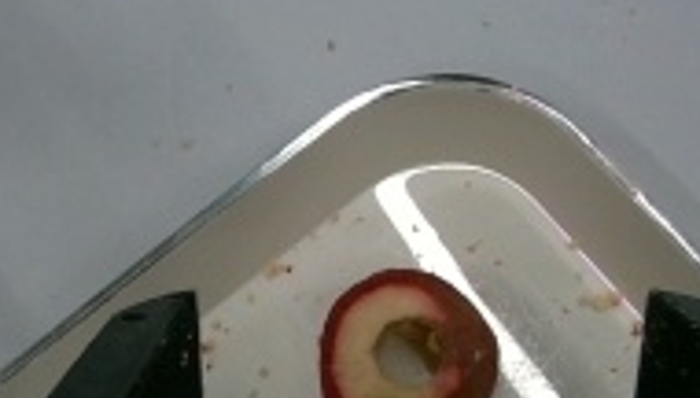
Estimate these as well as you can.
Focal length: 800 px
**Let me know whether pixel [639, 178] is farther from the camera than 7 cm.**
Yes.

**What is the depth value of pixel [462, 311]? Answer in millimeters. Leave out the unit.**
123

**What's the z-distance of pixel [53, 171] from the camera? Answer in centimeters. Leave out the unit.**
16.4

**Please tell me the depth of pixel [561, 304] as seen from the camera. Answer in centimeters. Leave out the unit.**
13.8

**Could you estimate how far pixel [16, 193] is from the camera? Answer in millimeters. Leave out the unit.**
163

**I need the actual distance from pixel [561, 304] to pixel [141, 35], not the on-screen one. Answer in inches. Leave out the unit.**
4.0

